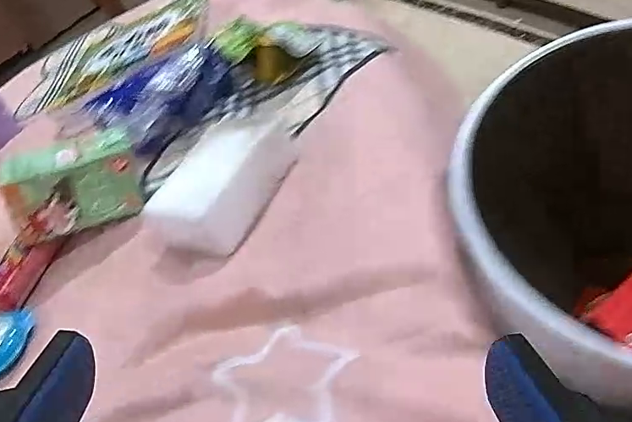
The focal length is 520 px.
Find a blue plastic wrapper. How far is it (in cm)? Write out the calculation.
Position in the image: (164, 97)
Endpoints: (140, 67), (190, 127)
Size in the image = √((190 − 140)² + (127 − 67)²) = 78 px
Actual size ≈ 5.5 cm
Distance = focal length × actual size / size in the image = 520 × 5.5 / 78 = 36.7 cm
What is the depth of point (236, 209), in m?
0.255
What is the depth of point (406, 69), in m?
0.336
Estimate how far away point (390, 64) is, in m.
0.333
